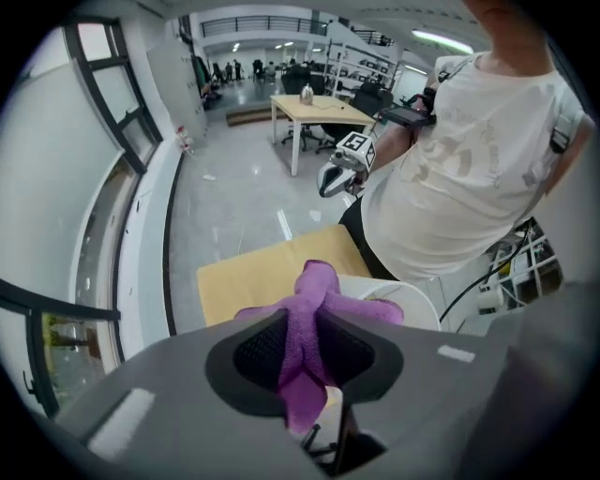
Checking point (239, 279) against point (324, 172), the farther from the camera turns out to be point (239, 279).
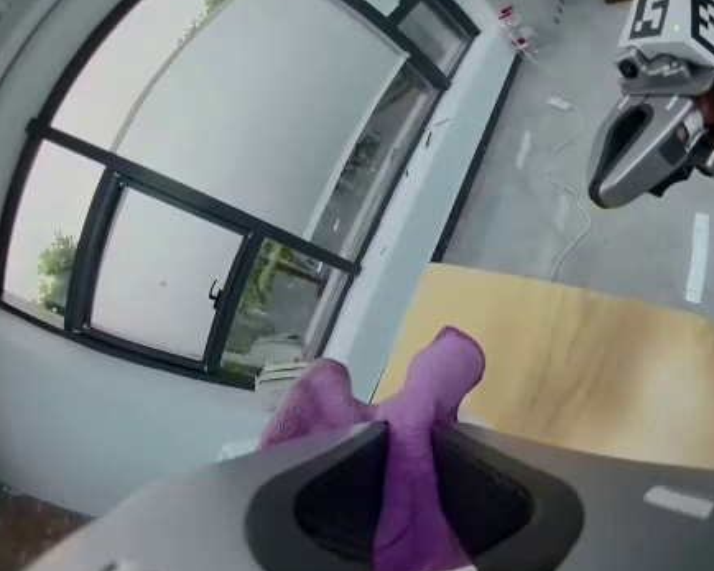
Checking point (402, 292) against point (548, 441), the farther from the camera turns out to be point (402, 292).
